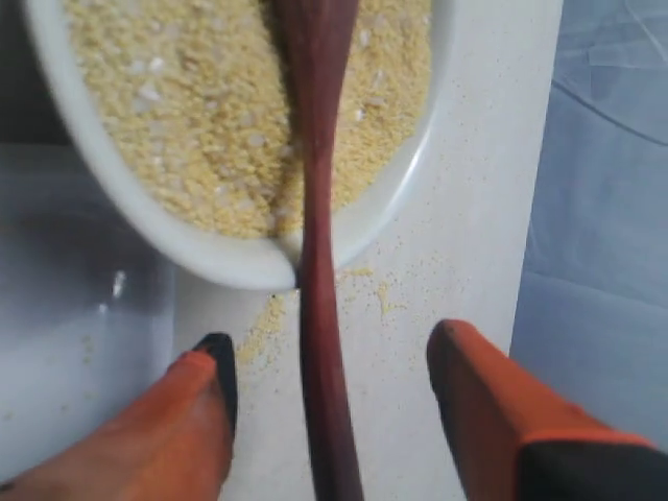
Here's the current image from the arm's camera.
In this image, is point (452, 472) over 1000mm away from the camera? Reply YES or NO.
NO.
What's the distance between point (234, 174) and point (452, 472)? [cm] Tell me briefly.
The distance from point (234, 174) to point (452, 472) is 44.8cm.
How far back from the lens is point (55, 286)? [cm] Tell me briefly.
In camera coordinates, point (55, 286) has a depth of 13.0cm.
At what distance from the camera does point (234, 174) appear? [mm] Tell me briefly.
Along the camera's viewing axis, point (234, 174) is 114mm out.
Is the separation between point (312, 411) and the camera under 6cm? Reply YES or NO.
NO.
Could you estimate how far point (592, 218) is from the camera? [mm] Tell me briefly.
The range from the camera to point (592, 218) is 560mm.
